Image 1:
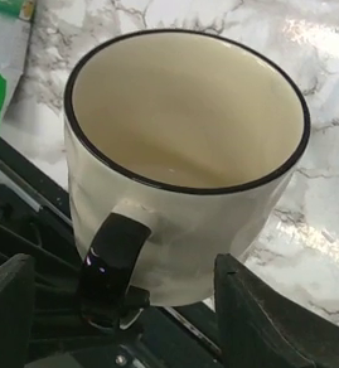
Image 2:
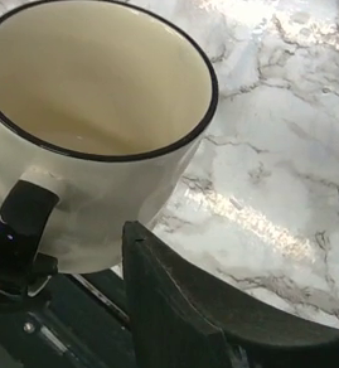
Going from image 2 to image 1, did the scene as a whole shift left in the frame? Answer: no
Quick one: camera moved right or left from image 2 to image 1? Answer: left
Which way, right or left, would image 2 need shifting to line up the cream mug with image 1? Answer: right
